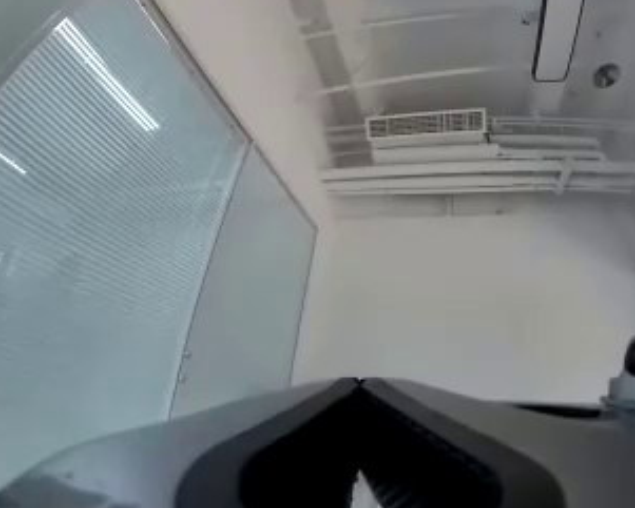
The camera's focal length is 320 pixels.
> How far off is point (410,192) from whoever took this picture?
2.83 m
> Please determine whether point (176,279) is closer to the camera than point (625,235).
yes
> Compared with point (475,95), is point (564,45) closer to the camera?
yes
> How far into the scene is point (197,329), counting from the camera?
1.63 m
